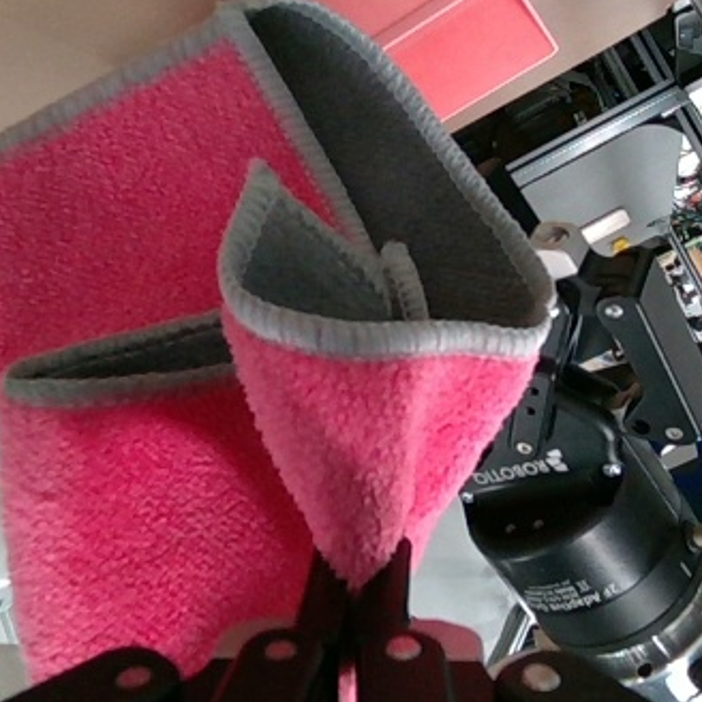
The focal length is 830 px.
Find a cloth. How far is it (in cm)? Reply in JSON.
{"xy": [257, 309], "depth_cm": 12.8}
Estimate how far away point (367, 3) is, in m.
0.76
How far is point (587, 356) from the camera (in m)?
0.30
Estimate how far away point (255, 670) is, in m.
0.11
